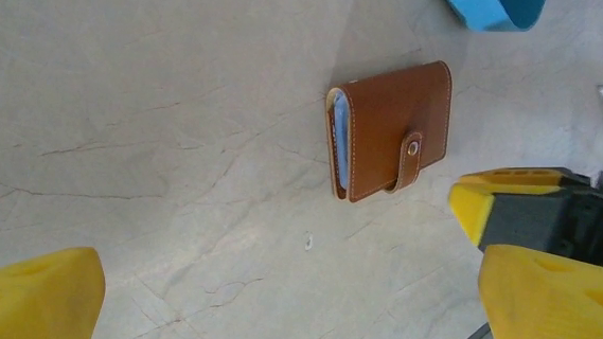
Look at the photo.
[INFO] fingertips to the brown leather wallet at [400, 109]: 195 mm
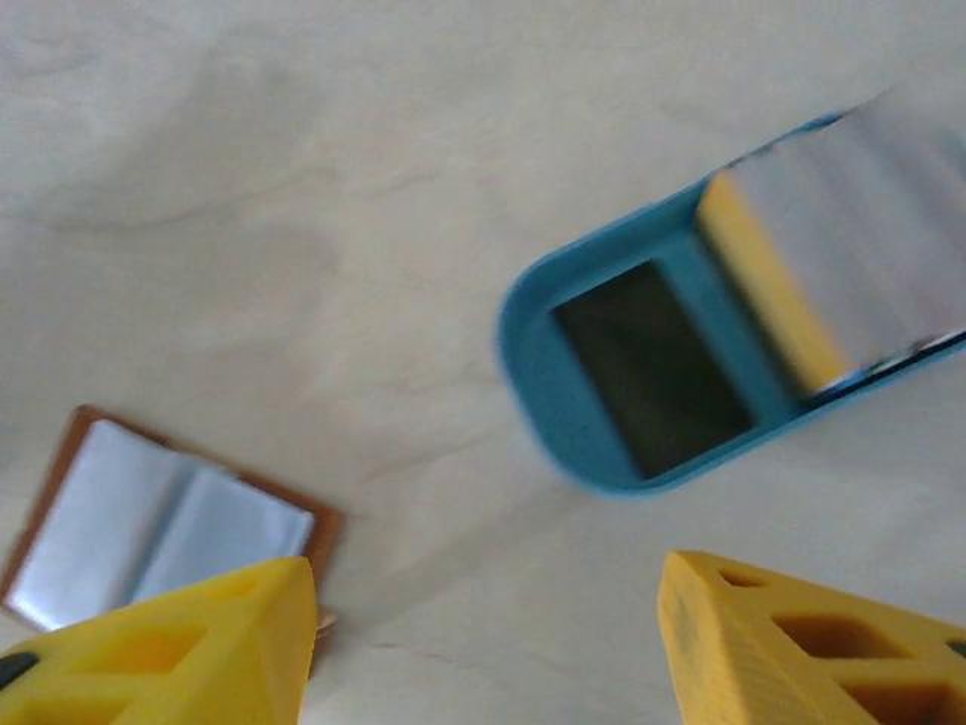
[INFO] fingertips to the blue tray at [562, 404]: 175 mm
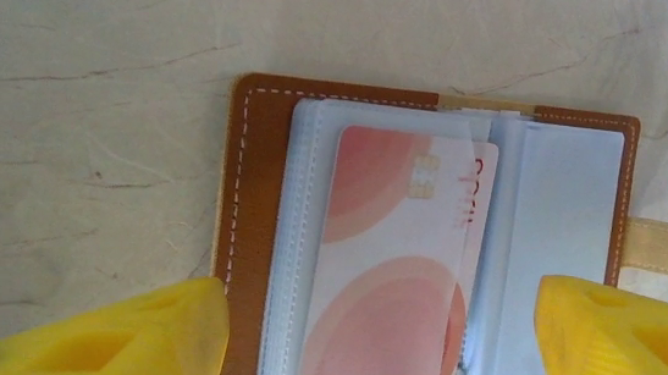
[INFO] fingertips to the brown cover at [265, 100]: 49 mm
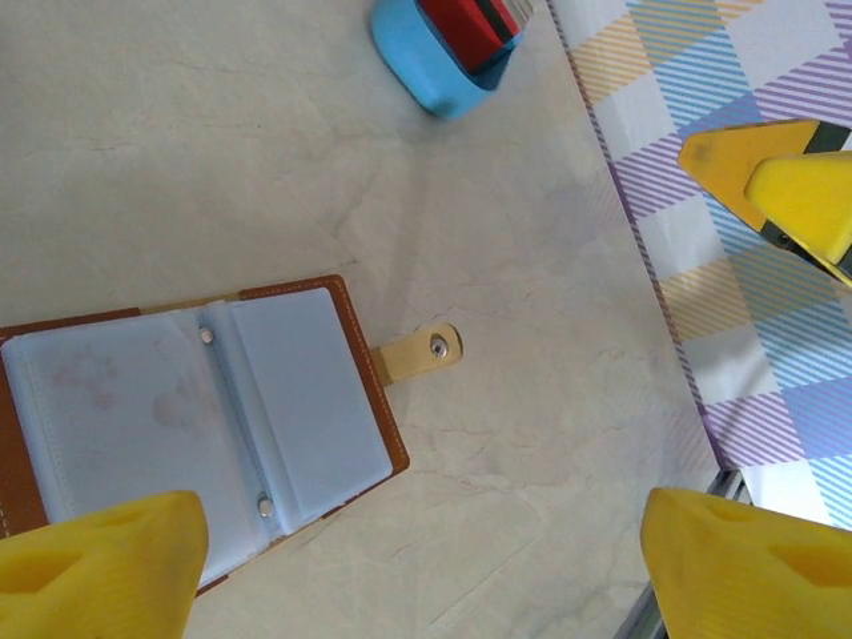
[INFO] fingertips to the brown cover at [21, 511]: 130 mm
